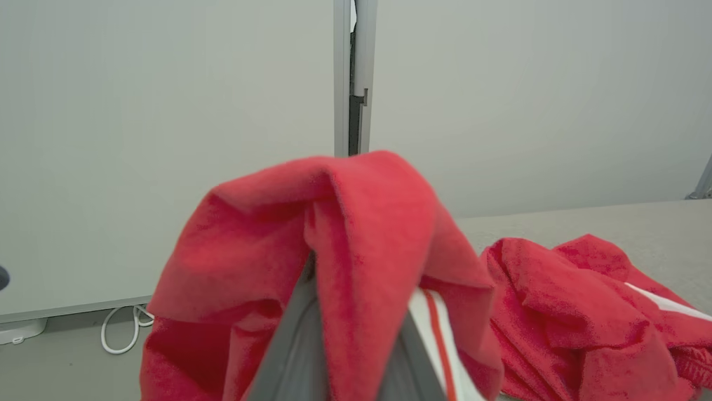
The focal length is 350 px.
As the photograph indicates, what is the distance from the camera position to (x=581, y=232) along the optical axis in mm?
452

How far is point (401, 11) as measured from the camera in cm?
63.2

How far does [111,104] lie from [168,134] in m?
0.099

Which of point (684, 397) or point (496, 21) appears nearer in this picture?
point (684, 397)

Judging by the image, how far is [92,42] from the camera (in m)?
0.530

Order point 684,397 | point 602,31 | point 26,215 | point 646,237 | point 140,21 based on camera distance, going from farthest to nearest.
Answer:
point 602,31 > point 26,215 > point 140,21 > point 646,237 > point 684,397

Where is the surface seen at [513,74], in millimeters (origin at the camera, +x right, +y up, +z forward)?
(336, 268, 739)

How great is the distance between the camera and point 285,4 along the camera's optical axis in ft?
1.909

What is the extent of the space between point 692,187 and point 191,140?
1.429 m

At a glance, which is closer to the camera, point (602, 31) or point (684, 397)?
point (684, 397)

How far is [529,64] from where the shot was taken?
0.736 meters

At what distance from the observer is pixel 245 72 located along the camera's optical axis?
61.0 cm

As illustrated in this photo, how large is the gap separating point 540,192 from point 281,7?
0.754 m

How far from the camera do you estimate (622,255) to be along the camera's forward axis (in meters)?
0.279

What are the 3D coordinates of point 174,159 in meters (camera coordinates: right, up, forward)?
(-0.342, 0.076, 0.638)

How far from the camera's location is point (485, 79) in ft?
2.384

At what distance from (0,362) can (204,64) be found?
2.456 ft

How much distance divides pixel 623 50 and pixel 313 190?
988 millimetres

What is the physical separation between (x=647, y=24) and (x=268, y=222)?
103.3 centimetres

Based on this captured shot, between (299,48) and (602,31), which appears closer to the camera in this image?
(299,48)

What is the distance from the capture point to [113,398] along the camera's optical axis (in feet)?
1.974

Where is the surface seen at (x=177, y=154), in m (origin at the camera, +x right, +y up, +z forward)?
(-0.334, 0.087, 0.635)

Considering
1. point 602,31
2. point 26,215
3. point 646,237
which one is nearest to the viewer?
point 646,237
